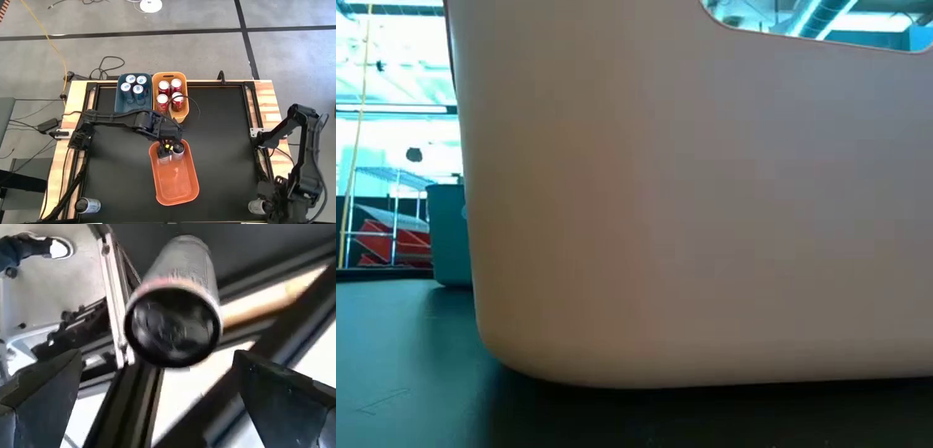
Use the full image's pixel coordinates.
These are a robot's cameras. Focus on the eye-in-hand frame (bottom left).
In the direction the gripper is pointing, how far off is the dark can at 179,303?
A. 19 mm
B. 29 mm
B
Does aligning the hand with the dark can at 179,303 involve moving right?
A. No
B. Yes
B
